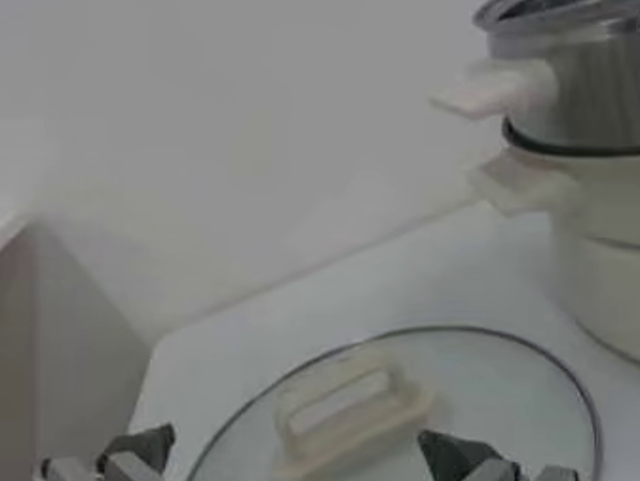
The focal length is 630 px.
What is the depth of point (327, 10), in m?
0.623
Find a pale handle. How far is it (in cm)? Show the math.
Pixel: (506, 84)
Opposite edges: (431, 101), (553, 73)
Span in the image = sqrt((553 - 431)**2 + (101 - 73)**2) = 125 px
True span ~ 6.9 cm
Depth = focal length * true span / span in the image = 630 * 6.9 / 125 = 34.8 cm
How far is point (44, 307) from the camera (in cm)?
75.2
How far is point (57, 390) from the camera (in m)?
0.797
